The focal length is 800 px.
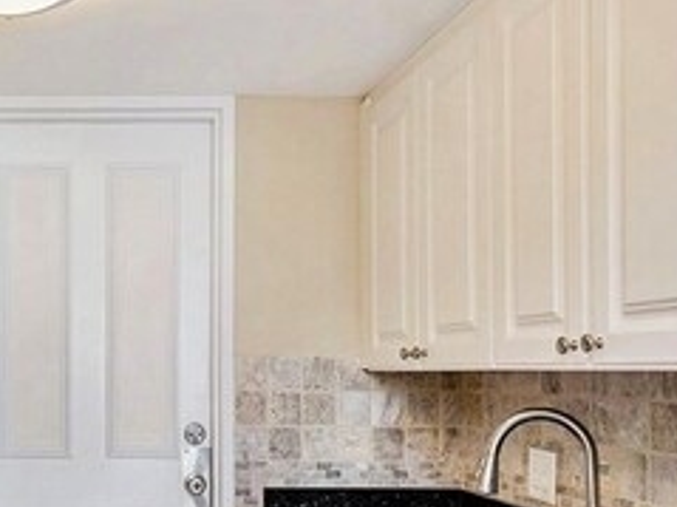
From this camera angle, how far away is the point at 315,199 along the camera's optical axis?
8.80 feet

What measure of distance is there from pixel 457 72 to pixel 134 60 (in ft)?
2.82

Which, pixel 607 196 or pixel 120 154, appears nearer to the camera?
pixel 607 196

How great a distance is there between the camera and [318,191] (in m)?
2.69

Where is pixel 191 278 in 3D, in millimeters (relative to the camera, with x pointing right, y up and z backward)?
(-479, -79, -2559)

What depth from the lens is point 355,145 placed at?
2739 mm

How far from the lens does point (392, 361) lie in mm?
2392

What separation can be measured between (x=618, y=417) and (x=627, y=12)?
2.85ft

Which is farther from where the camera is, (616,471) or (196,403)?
(196,403)

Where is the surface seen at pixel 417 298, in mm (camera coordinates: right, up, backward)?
(190, -129, -2257)

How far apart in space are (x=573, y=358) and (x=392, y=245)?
92 cm

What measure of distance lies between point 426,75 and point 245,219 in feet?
2.27

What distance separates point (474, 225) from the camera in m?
1.98

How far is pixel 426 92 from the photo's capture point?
7.50 feet

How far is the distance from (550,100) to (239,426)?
130 centimetres

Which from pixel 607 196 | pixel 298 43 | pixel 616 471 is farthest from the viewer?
pixel 298 43

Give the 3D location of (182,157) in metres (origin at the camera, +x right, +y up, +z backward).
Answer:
(-0.52, 0.31, -2.62)

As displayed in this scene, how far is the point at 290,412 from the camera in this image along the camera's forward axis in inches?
99.7

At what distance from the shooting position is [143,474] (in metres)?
2.43

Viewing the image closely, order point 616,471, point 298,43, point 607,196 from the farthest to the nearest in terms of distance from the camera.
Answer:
point 298,43, point 616,471, point 607,196

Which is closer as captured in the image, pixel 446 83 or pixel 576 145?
pixel 576 145

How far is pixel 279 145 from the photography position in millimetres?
2671

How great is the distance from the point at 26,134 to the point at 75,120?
16 cm
